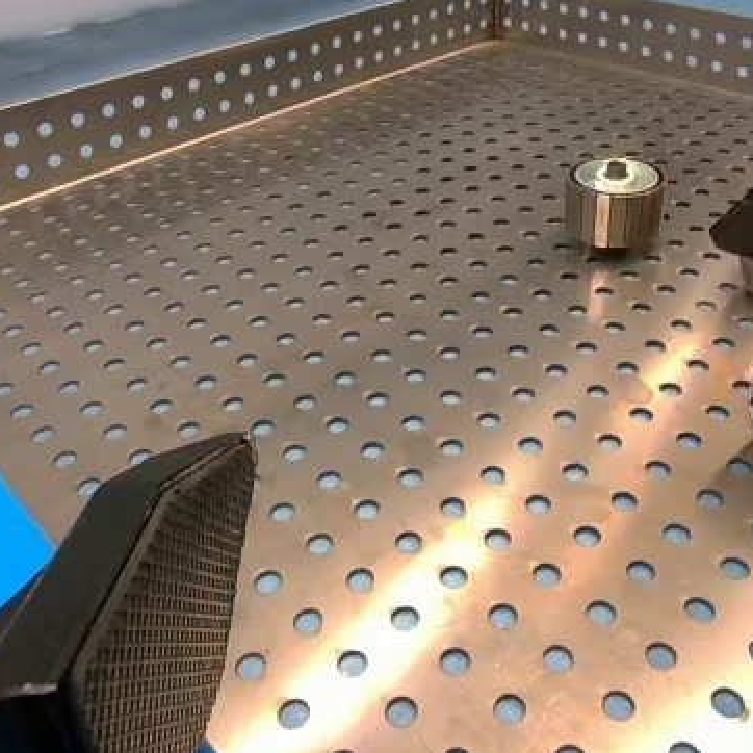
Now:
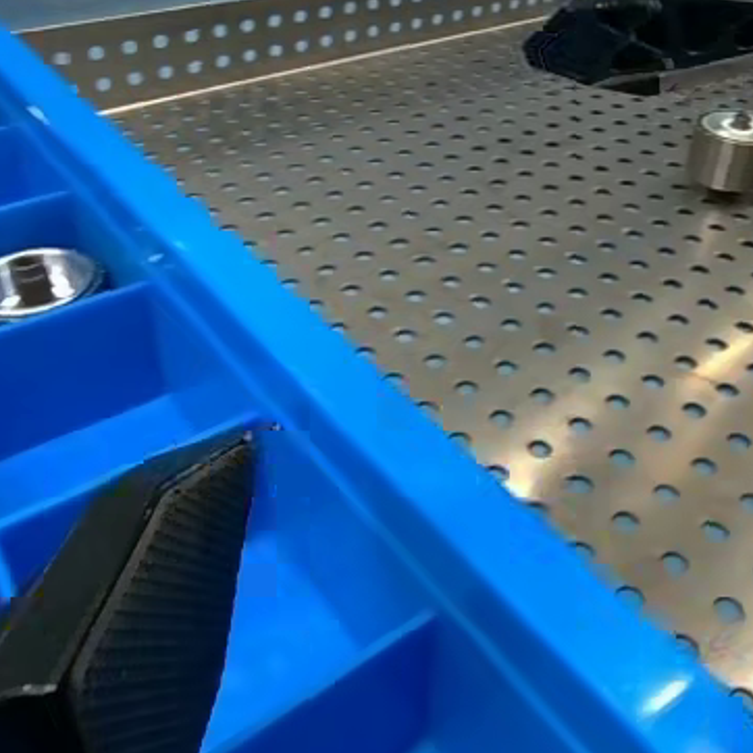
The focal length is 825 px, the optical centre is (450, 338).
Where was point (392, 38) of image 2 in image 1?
[250, 110]
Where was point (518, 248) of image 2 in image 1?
[386, 347]
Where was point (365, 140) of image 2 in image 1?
[216, 233]
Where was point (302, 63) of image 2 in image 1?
[152, 149]
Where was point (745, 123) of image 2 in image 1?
[620, 171]
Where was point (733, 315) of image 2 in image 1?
[624, 398]
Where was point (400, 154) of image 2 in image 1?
[255, 246]
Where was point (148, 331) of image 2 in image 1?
out of view
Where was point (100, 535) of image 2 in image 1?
on the gripper
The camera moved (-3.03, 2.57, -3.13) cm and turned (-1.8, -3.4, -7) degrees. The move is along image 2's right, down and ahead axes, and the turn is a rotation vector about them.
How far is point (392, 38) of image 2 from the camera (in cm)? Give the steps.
In image 1: (250, 110)
Lens distortion: small
Corrected for the turn = (250, 110) rotated by (1.8, 3.4, 7) degrees = (330, 65)
Shift in x = 330 - 392 = -62 px
Pixels from centre = 330 - 450 = -120 px
Depth = (focal length * move right - pixels from centre * move ahead) / shift = (825 * (-3.03) - (-120) * (-3.13)) / (-62) = (-2499.75 - 375.6) / (-62) = -2875.35 / (-62) = 46.4 cm
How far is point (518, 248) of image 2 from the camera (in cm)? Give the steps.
In image 1: (386, 347)
Lens distortion: small
Corrected for the turn = (386, 347) rotated by (1.8, 3.4, 7) degrees = (436, 316)
Shift in x = 436 - 518 = -82 px
Pixels from centre = 436 - 450 = -14 px
Depth = (focal length * move right - pixels from centre * move ahead) / shift = (825 * (-3.03) - (-14) * (-3.13)) / (-82) = (-2499.75 - 43.82) / (-82) = -2543.57 / (-82) = 31.0 cm
